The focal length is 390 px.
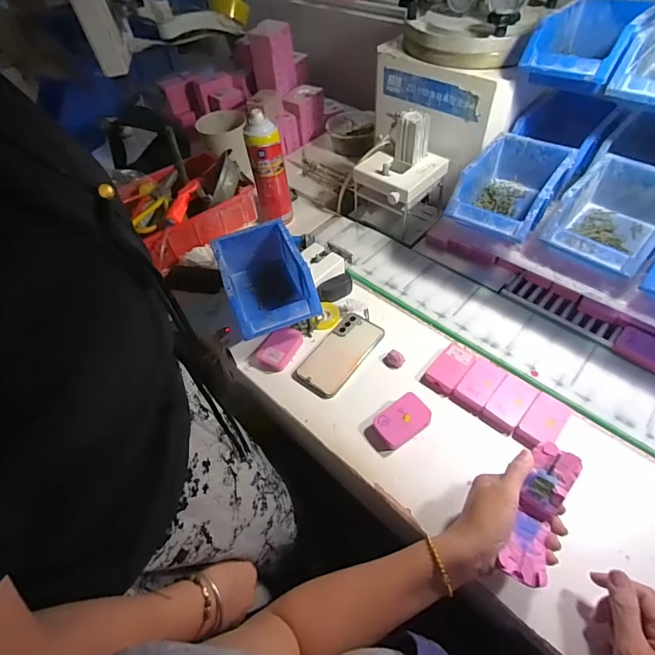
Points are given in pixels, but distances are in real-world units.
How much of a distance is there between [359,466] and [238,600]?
7.86 inches

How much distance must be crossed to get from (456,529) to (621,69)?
619mm

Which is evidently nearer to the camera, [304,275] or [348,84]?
[304,275]

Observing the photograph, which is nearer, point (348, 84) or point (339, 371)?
point (339, 371)

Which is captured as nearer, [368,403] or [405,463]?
[405,463]

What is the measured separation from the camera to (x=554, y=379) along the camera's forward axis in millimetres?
547

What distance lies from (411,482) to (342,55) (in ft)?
3.550

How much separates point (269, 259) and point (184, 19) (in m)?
0.713

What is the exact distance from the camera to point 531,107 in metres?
0.711

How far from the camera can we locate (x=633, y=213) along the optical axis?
58.4 cm

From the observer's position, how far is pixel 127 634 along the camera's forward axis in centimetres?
28.0

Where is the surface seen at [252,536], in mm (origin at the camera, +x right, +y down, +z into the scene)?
(-91, 254, 478)

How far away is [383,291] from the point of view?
67.4 cm

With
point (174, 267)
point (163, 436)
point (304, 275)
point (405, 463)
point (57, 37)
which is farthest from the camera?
point (57, 37)

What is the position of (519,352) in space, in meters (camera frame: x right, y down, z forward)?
(0.282, 0.037, 0.579)

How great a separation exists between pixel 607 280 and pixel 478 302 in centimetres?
18.0

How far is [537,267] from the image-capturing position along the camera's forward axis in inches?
21.85

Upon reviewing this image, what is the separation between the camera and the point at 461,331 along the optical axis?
614mm

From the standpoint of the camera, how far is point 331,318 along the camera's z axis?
0.660 meters

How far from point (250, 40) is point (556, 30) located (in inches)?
25.46

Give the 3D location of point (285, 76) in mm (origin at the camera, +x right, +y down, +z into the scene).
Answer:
(-104, -619, 973)

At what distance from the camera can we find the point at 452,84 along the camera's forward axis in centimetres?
65.7

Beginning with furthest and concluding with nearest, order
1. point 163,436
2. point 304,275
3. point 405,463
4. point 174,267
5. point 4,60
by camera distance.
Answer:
point 4,60 → point 174,267 → point 304,275 → point 405,463 → point 163,436
